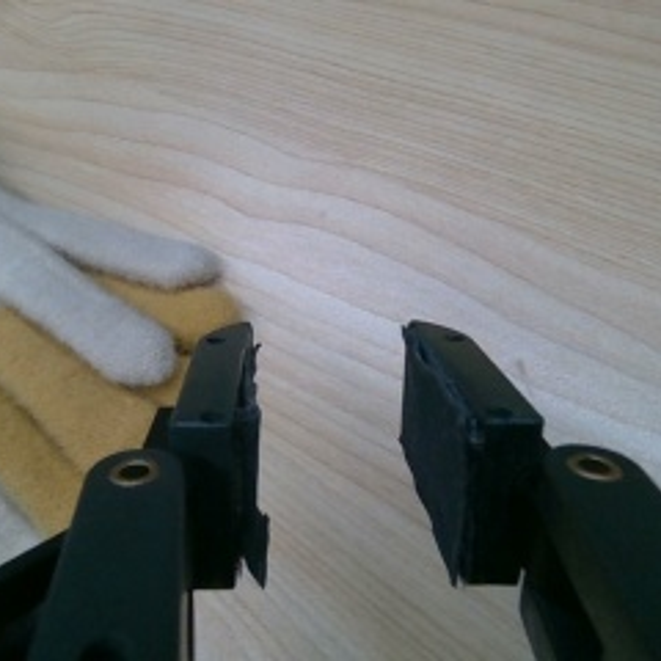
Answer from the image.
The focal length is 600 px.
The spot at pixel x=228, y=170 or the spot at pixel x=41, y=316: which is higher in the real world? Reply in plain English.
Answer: The spot at pixel x=41, y=316 is higher.
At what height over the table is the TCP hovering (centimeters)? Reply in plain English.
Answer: The tips are 4.8 centimetres up.
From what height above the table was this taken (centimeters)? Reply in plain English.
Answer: The camera is at 15.0 centimetres.
